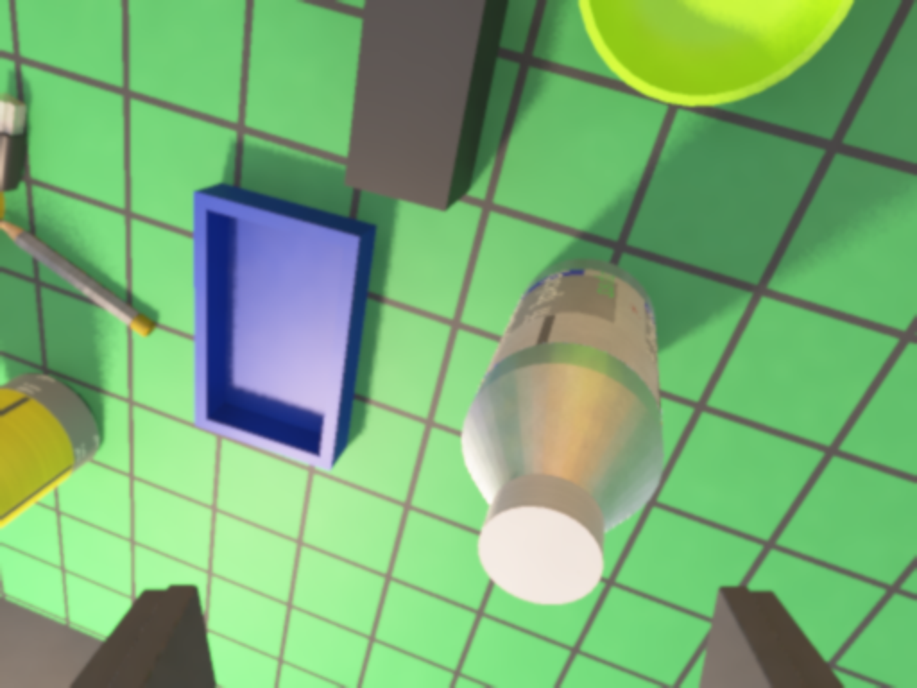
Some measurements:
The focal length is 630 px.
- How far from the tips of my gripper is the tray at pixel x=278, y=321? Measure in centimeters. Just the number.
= 22.6
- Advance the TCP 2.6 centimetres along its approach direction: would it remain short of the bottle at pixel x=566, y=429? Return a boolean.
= true
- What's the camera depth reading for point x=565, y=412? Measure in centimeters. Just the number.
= 16.9
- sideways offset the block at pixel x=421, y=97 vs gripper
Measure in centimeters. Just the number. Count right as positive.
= -1.3
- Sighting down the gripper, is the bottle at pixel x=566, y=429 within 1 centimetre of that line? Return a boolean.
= false
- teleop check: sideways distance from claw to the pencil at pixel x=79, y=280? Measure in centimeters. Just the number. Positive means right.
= -20.0
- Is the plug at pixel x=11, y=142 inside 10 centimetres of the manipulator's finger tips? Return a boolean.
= false
